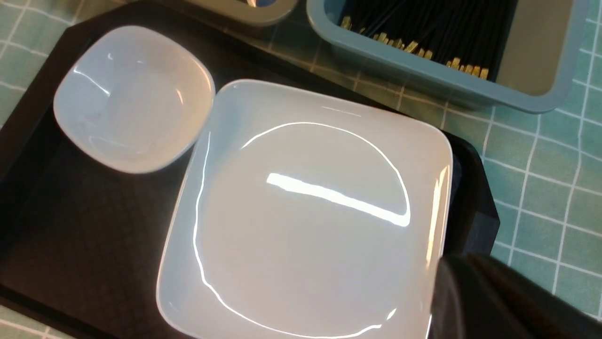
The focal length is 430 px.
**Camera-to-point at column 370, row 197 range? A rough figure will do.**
401 millimetres

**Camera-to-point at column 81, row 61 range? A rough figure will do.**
381 millimetres

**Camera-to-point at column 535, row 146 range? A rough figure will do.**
440 millimetres

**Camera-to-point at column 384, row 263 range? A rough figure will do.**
388 millimetres

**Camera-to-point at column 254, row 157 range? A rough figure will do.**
398 millimetres

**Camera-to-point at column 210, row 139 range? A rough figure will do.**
388 millimetres

